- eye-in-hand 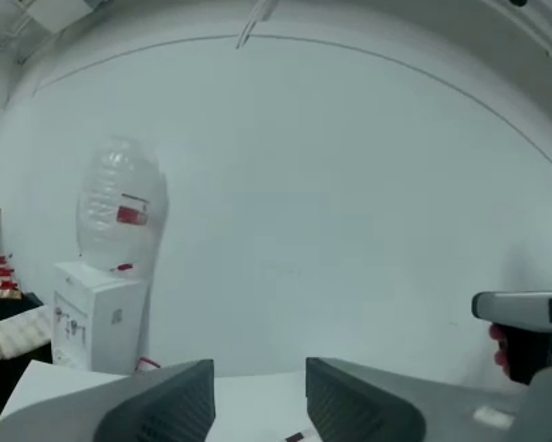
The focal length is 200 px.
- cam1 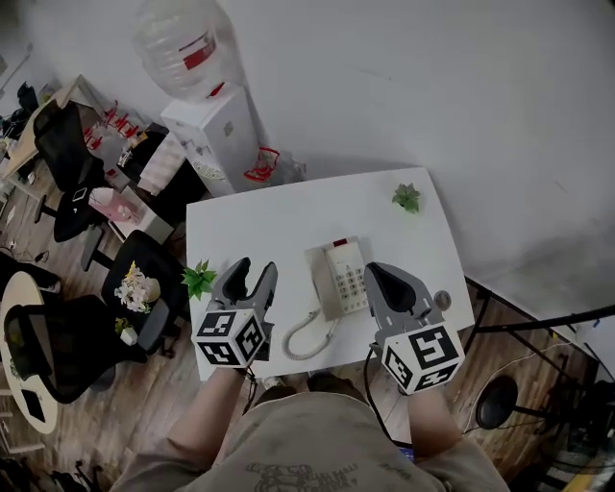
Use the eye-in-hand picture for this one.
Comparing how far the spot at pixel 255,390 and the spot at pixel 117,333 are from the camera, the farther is the spot at pixel 117,333.
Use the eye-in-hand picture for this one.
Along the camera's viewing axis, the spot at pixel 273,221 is 74 cm out.
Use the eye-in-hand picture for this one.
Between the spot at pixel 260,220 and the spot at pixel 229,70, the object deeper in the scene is the spot at pixel 229,70.
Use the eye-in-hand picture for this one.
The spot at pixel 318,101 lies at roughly 80 cm from the camera.
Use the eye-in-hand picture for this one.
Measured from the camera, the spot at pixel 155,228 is 77 cm away.
